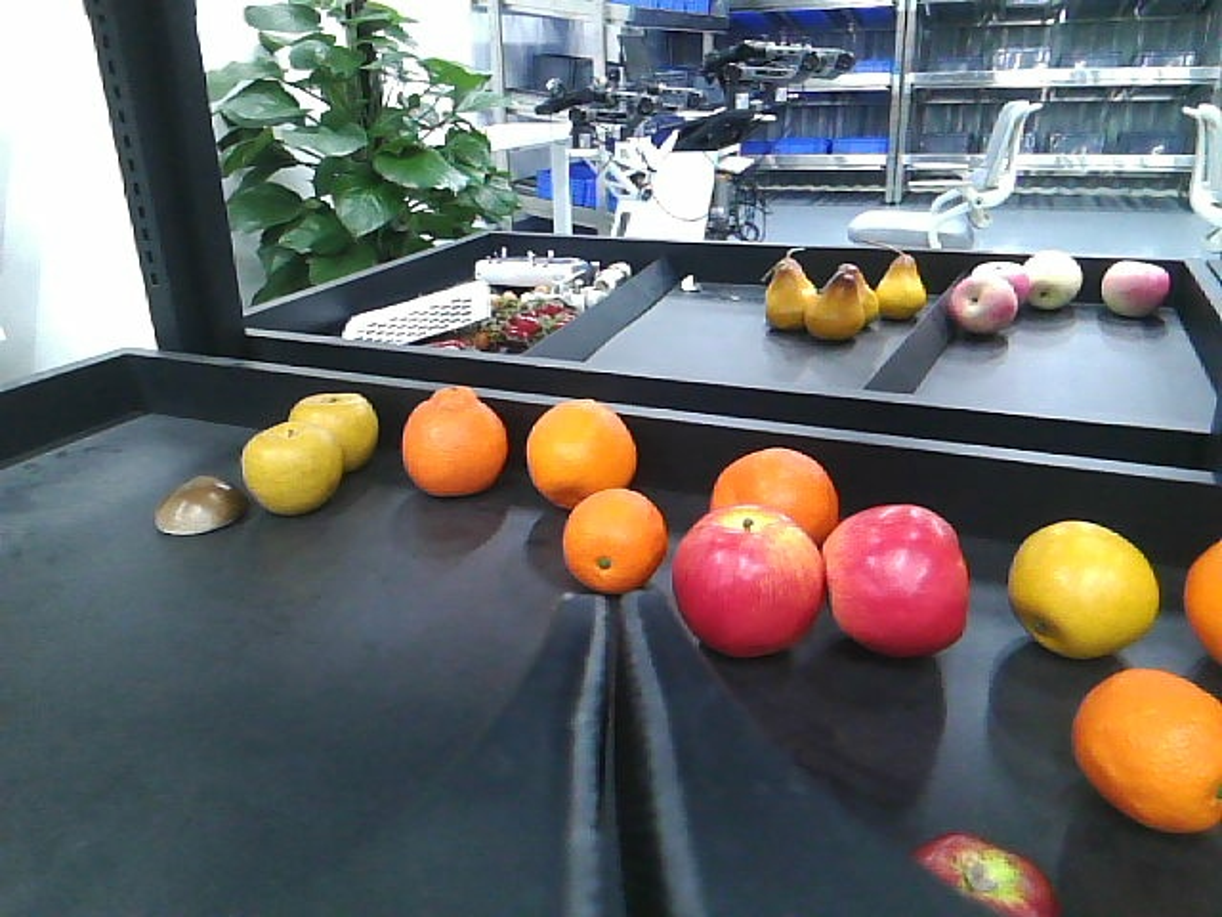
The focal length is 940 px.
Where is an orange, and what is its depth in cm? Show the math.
Pixel: (1148, 726)
Endpoints: (1147, 669), (1147, 824)
Apparent size = 824 − 669 = 155 px
Actual size ≈ 7.2 cm
Depth = focal length × actual size / apparent size = 940 × 7.2 / 155 = 43.7 cm
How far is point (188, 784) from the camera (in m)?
0.509
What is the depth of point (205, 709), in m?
0.569
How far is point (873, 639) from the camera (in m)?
0.574
